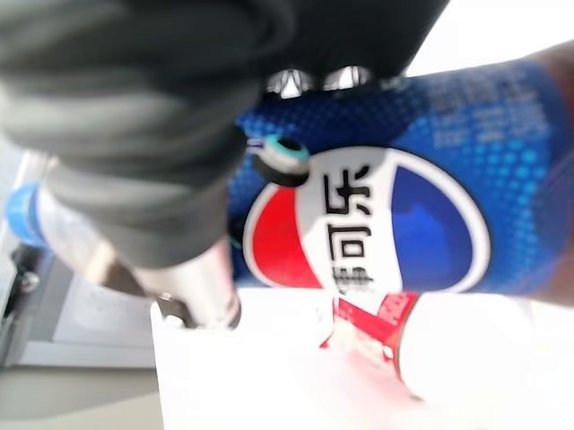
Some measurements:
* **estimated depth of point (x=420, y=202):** 7 cm
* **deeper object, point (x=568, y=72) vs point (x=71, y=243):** point (x=71, y=243)
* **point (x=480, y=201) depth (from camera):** 7 cm
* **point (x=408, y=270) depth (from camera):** 7 cm
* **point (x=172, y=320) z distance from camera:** 8 cm
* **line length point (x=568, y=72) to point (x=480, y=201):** 3 cm
